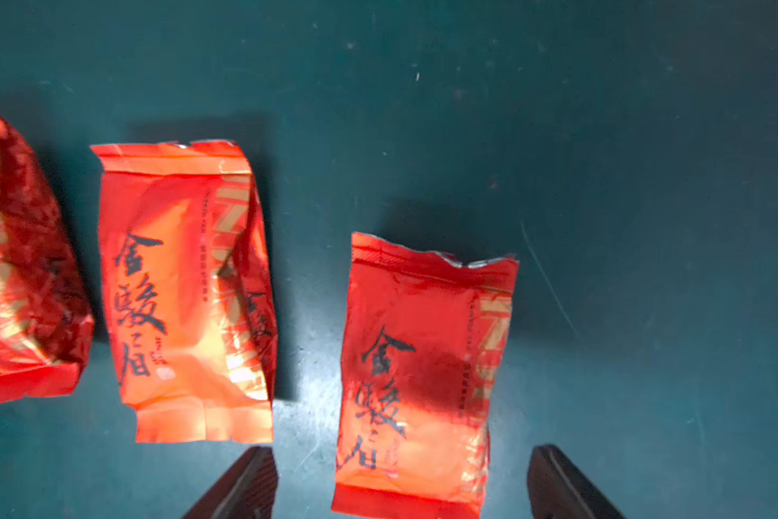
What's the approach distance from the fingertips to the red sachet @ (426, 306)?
The fingertips would come level with the red sachet @ (426, 306) after a forward move of 3.8 cm.
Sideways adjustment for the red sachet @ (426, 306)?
The side offset from the fingertips to the red sachet @ (426, 306) works out to 1.0 cm right.
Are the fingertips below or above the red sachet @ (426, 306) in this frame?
The fingertips appear below the red sachet @ (426, 306) in the frame.
